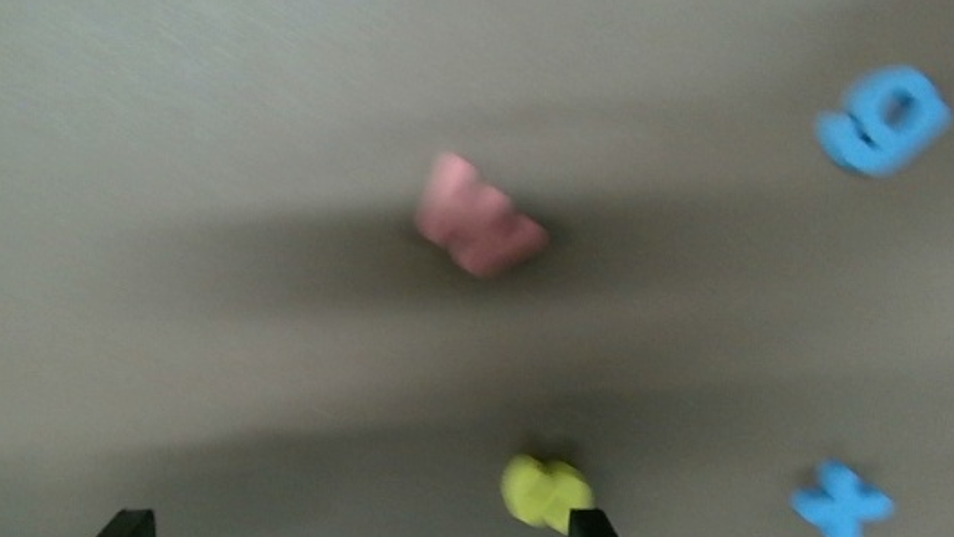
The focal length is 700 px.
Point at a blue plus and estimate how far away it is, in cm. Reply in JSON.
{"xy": [844, 503], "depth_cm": 22.8}
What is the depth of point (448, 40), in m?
0.198
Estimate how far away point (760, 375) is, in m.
0.227
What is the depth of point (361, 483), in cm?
22.2
